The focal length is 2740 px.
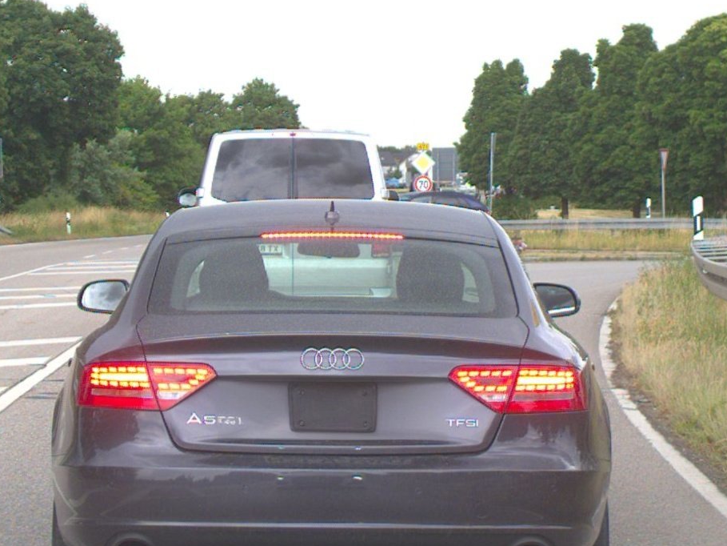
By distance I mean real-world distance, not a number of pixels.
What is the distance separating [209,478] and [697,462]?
682 cm

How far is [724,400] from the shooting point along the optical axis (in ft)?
53.9

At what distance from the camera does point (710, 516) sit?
12177 mm

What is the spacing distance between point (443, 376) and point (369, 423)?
0.27 metres

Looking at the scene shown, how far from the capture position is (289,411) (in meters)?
8.10

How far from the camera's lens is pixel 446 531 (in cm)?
792

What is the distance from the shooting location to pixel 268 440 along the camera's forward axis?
8155 millimetres

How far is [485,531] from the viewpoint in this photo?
7.94 m

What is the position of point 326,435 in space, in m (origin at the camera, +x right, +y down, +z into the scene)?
(-0.11, 0.47, 8.04)

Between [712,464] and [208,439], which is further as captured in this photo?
[712,464]

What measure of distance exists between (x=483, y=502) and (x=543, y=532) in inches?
7.9

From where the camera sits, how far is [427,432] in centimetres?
806

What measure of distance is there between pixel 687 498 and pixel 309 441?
5074mm

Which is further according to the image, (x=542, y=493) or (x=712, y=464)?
(x=712, y=464)

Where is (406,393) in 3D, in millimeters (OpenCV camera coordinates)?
(125, 349, 7995)

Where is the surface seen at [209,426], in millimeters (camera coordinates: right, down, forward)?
(-453, 446, 8049)

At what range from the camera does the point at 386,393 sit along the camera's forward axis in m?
8.00

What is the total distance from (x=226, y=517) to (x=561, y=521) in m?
0.97

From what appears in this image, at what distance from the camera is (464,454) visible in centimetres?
802

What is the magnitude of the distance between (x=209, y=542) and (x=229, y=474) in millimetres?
209
